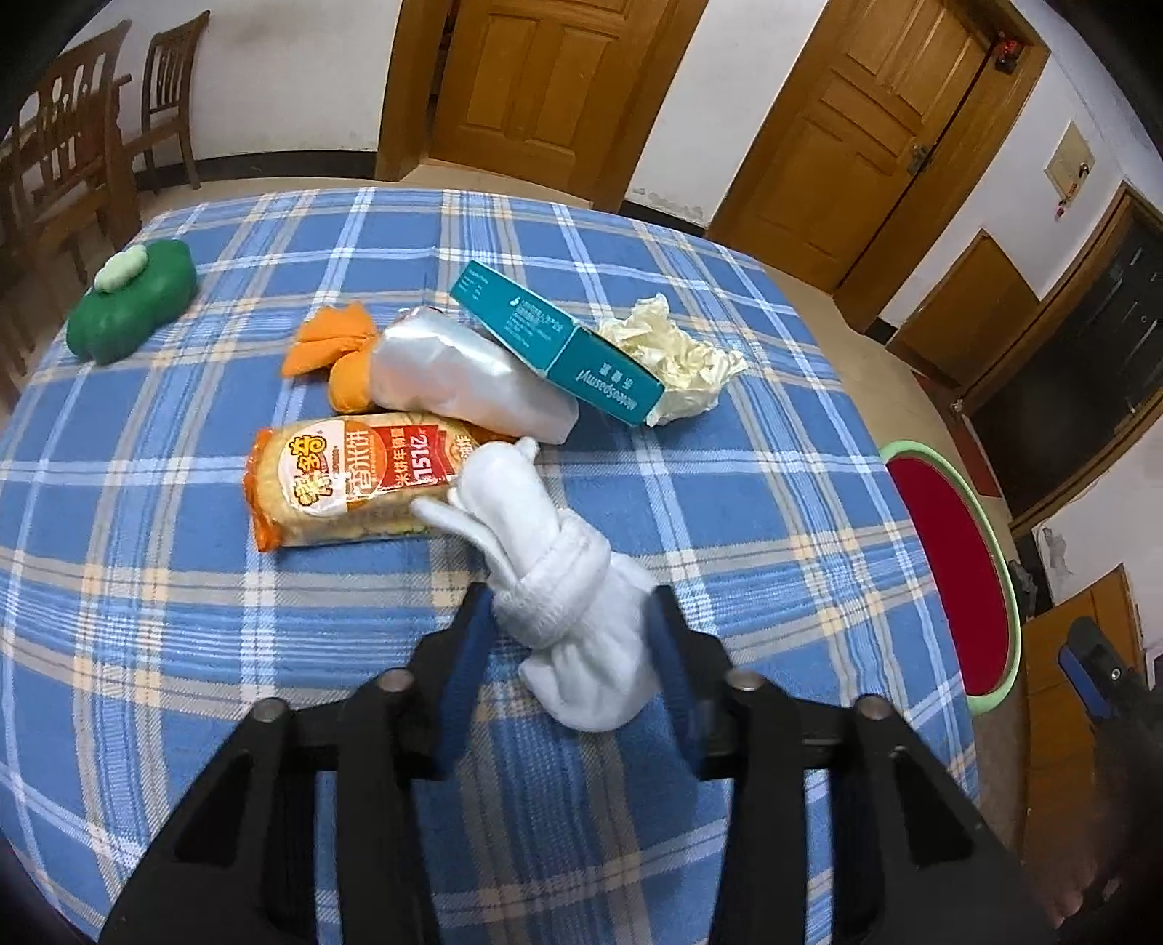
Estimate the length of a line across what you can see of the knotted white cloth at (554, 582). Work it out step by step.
Physical size ≈ 3.5 cm
Endpoints: (499, 626), (608, 541)
Size in the image = √((608 − 499)² + (626 − 541)²) = 138 px
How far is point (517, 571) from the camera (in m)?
0.107
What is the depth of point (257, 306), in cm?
17.8
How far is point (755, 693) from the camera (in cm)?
7.1
